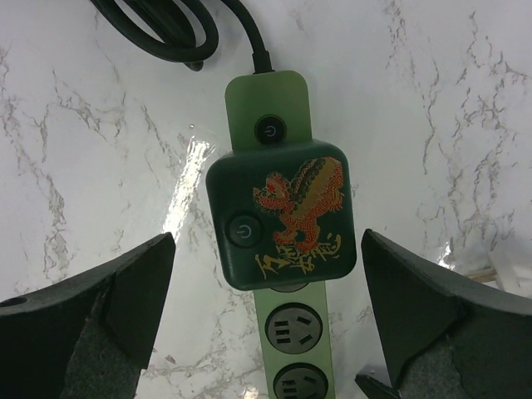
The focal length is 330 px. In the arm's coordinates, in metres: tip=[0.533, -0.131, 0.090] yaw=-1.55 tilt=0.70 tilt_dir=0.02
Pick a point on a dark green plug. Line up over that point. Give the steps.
Dark green plug: pixel (283, 214)
Going straight down, the gripper lands at: (267, 241)
Offset right in the picture ≈ 0.006 m
Offset up in the picture ≈ 0.017 m
Picture right, in the arm's axes = (cos(yaw), sin(yaw)) = (cos(-1.55), sin(-1.55)) = (0.021, -1.000)
Picture up, in the arm's axes = (-sin(yaw), cos(yaw)) = (1.000, 0.021)
Move = offset right × picture right + offset up × picture up = 0.006 × (0.021, -1.000) + 0.017 × (1.000, 0.021) = (0.017, -0.006) m
Target = tip + move = (0.533, -0.131) + (0.017, -0.006) = (0.550, -0.137) m
Distance to move = √(0.017² + (-0.006)²) = 0.018 m
Lined up before moving (within 0.02 m)? 0.018 < 0.02, so yes
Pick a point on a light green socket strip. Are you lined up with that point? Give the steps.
Light green socket strip: pixel (299, 332)
Going straight down, the gripper lands at: (267, 241)
Offset right in the picture ≈ 0.019 m
Offset up in the picture ≈ -0.074 m
Picture right, in the arm's axes = (cos(yaw), sin(yaw)) = (cos(-1.55), sin(-1.55)) = (0.021, -1.000)
Picture up, in the arm's axes = (-sin(yaw), cos(yaw)) = (1.000, 0.021)
Move = offset right × picture right + offset up × picture up = 0.019 × (0.021, -1.000) + (-0.074) × (1.000, 0.021) = (-0.074, -0.021) m
Target = tip + move = (0.533, -0.131) + (-0.074, -0.021) = (0.459, -0.152) m
Distance to move = √((-0.074)² + (-0.021)²) = 0.077 m
Lined up (within 0.02 m)? 0.077 ≥ 0.02, so no
